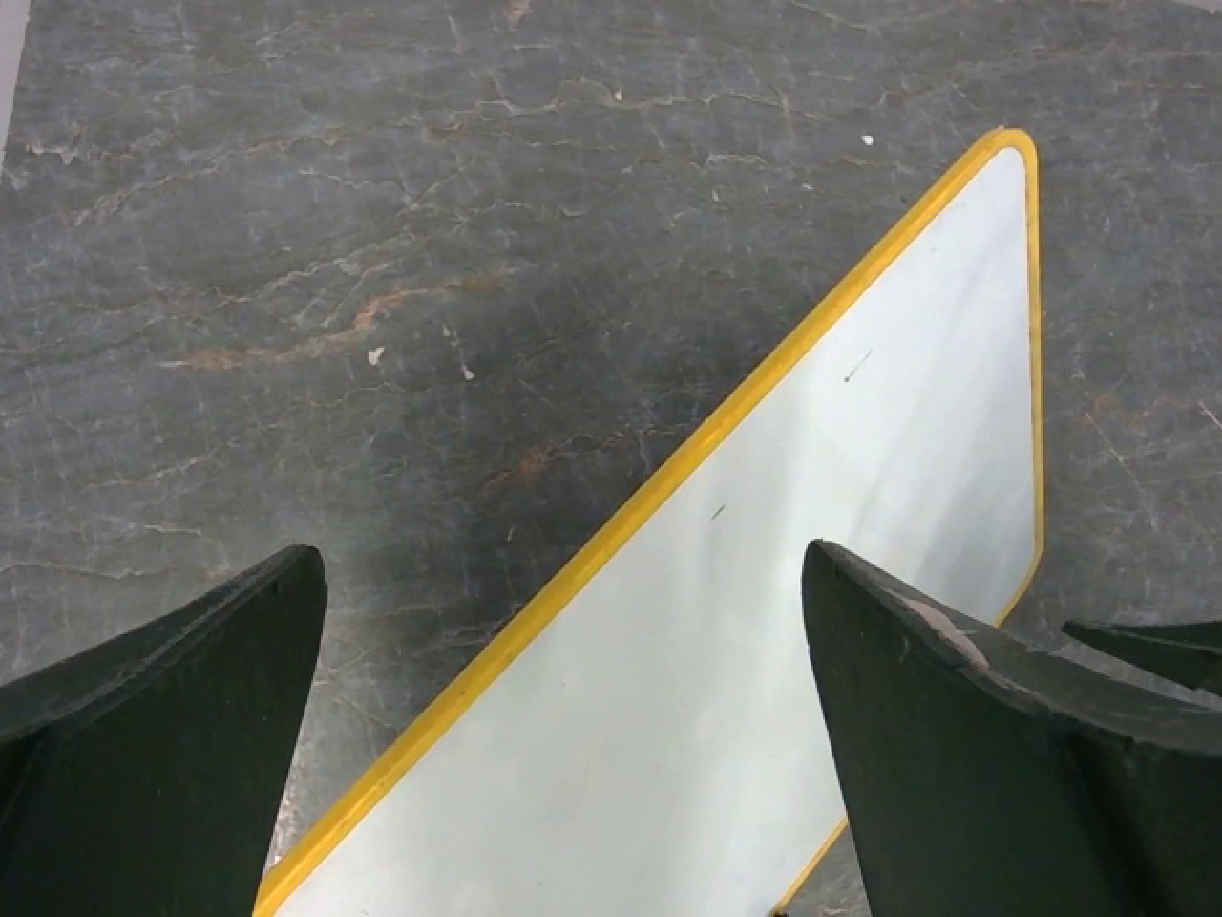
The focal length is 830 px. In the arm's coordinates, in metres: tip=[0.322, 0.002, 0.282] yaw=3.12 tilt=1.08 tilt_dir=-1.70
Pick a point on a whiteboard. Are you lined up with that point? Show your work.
Whiteboard: at (606, 782)
Where the gripper would land if lowered vertically: (455, 601)
Offset right in the image ≈ 0.038 m
Offset up in the image ≈ -0.060 m
Image right, in the arm's axes = (cos(yaw), sin(yaw)) = (cos(3.12), sin(3.12)) = (-1.000, 0.022)
Image up, in the arm's axes = (-sin(yaw), cos(yaw)) = (-0.022, -1.000)
Move = offset right * image right + offset up * image up = 0.038 * (-1.000, 0.022) + (-0.060) * (-0.022, -1.000) = (-0.037, 0.061) m
New position = tip + move = (0.322, 0.002) + (-0.037, 0.061) = (0.285, 0.063) m
Distance to move = sqrt((-0.037)^2 + 0.061^2) = 0.071 m
Lined up (within 0.02 m)? 0.071 >= 0.02, so no
